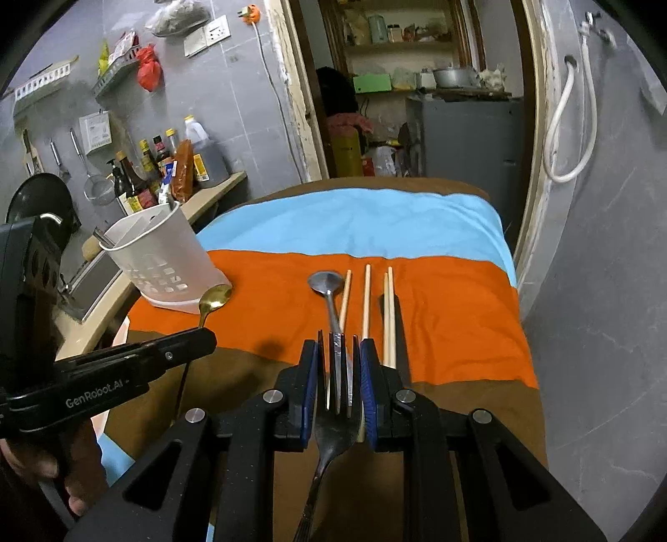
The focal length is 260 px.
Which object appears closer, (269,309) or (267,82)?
(269,309)

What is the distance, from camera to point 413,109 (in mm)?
977

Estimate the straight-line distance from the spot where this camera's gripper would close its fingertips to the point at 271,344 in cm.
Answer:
12.8

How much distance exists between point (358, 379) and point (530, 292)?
1042mm

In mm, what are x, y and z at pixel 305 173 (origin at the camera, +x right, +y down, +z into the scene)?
(-92, -330, 736)

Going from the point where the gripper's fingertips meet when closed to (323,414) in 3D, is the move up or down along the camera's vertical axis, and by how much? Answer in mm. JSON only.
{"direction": "down", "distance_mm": 27}

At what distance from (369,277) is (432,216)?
144 millimetres

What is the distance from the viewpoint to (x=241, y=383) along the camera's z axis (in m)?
0.207

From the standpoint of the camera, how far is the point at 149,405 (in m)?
0.195

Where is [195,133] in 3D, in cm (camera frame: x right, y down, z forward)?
(-42.7, -45.1, 60.2)

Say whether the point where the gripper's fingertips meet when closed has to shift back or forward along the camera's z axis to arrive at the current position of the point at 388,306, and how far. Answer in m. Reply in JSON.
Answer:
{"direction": "forward", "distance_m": 0.116}

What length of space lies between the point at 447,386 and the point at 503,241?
0.787ft

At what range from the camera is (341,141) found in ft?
4.634

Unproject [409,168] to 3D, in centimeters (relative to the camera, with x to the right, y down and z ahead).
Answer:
(48.1, -72.6, 149.3)

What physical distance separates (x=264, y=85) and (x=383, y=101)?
4.493ft

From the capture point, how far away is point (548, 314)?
2.302ft

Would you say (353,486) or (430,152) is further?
(430,152)

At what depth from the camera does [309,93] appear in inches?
23.28

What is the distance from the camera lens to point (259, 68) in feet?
1.667

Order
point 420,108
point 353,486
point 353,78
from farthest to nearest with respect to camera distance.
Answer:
point 353,78
point 420,108
point 353,486

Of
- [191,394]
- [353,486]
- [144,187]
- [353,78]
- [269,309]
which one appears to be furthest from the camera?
[353,78]

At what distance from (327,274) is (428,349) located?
5.55 inches

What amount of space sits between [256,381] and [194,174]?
74.4 cm

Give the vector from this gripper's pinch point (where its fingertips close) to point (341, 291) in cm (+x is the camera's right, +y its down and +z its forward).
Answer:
(0.5, -2.6, 14.6)

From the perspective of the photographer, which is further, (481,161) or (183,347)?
(481,161)

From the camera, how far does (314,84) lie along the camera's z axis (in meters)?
0.613

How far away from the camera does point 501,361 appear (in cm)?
18.1
